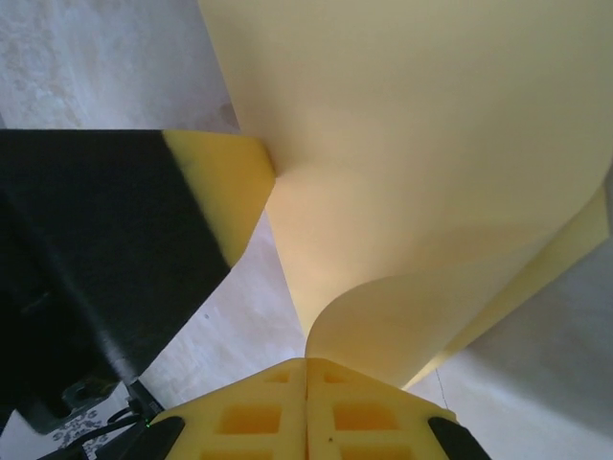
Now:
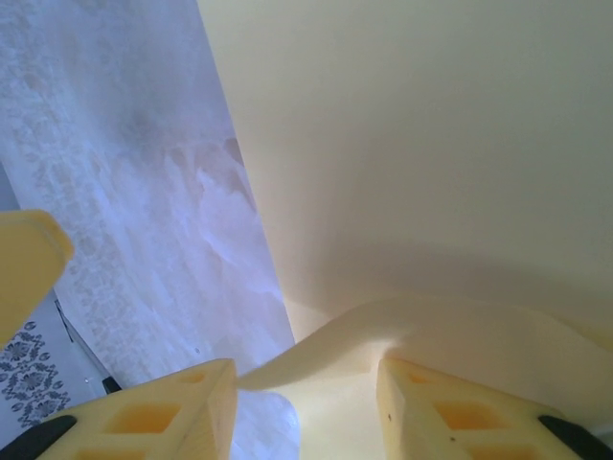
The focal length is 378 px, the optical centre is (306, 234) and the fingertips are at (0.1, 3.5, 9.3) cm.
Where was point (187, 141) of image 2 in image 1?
[189, 114]
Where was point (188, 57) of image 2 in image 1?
[189, 40]
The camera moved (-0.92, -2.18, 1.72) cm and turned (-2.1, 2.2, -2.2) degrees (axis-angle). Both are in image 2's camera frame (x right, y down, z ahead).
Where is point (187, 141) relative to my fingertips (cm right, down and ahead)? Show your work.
In image 1: (189, 114)
Lens distortion: small
Corrected for the turn = (189, 114) rotated by (2.1, -2.2, 2.2) degrees = (176, 92)
Shift in y = 92 − 141 = -49 px
Pixels from centre = 92 − 234 = -142 px
Depth = (focal length × move down − pixels from centre × move ahead) / shift = (378 × (-2.18) − (-142) × 1.72) / (-49) = (-824.04 − (-244.24)) / (-49) = -579.8 / (-49) = 11.8 cm
Right of the camera = (x − centre x) × depth / focal length = (187 − 306) × 11.8 / 378 = -3.7 cm
Down from the camera = (y − centre y) × depth / focal length = (141 − 234) × 11.8 / 378 = -2.9 cm
Offset = (right, down, depth) − fingertips = (-3.7, -2.9, 11.8) − (0.1, 3.5, 9.3) = (-3.8, -6.4, 2.5) cm
Would the fingertips close on that exact spot? no
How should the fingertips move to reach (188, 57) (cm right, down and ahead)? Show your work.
In image 1: (189, 40)
Lens distortion: small
Corrected for the turn = (189, 40) rotated by (2.1, -2.2, 2.2) degrees = (178, 15)
Shift in y = 15 − 57 = -42 px
Pixels from centre = 15 − 234 = -219 px
Depth = (focal length × move down − pixels from centre × move ahead) / shift = (378 × (-2.18) − (-219) × 1.72) / (-42) = (-824.04 − (-376.68)) / (-42) = -447.36 / (-42) = 10.7 cm
Right of the camera = (x − centre x) × depth / focal length = (188 − 306) × 10.7 / 378 = -3.3 cm
Down from the camera = (y − centre y) × depth / focal length = (57 − 234) × 10.7 / 378 = -5.0 cm
Offset = (right, down, depth) − fingertips = (-3.3, -5.0, 10.7) − (0.1, 3.5, 9.3) = (-3.4, -8.5, 1.4) cm
Would the fingertips close on that exact spot? no
